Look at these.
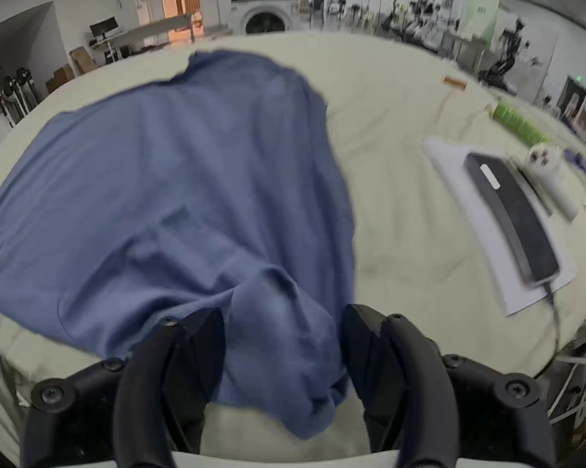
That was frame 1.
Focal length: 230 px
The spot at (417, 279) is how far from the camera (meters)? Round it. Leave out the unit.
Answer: 0.15
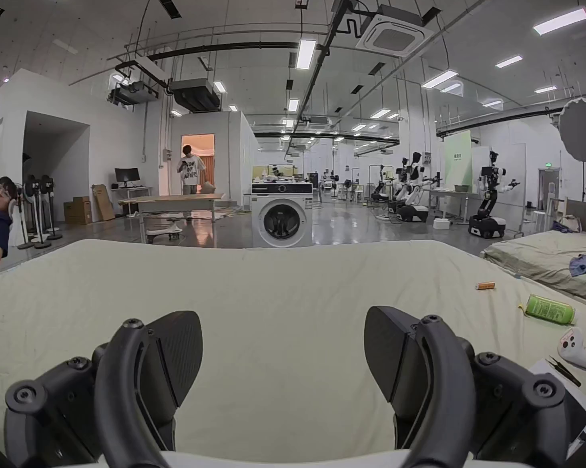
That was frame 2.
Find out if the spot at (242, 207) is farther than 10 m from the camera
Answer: Nope
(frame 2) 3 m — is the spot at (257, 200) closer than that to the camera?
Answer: Yep
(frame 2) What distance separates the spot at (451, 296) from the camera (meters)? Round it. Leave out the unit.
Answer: 0.54
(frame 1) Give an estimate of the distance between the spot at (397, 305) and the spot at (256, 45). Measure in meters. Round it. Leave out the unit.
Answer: 0.74
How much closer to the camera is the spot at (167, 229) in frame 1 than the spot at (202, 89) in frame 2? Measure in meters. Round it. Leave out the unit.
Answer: 4.65
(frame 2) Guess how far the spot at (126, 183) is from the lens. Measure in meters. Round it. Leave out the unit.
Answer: 4.91
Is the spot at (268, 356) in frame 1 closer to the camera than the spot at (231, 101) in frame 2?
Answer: Yep
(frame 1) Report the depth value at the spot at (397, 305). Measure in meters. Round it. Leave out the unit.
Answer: 0.14
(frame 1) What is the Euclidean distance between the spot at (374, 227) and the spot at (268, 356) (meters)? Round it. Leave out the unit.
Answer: 0.12
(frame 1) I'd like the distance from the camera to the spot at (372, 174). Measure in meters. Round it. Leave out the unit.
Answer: 0.21
